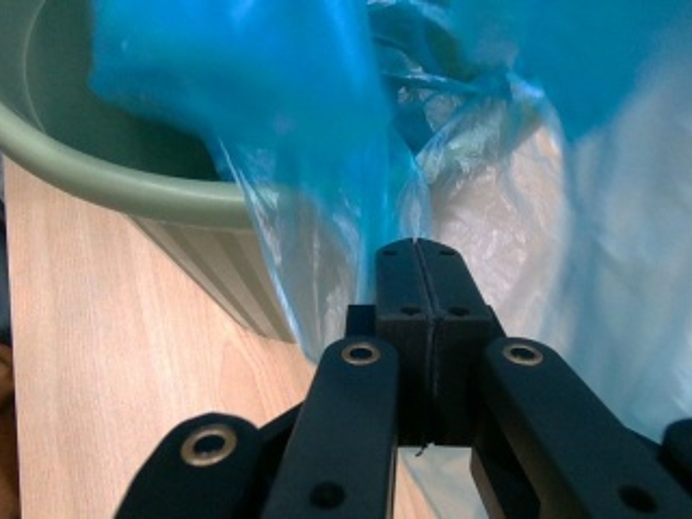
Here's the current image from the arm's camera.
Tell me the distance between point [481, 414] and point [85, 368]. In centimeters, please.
I get 29.1 centimeters.
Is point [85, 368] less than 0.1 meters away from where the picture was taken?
No.
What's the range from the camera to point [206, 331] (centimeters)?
About 30.8 centimeters from the camera.
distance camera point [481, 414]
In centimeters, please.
7.6 centimeters from the camera.
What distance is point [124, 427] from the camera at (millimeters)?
281 millimeters from the camera.
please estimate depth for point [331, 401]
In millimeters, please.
The depth is 63 millimeters.
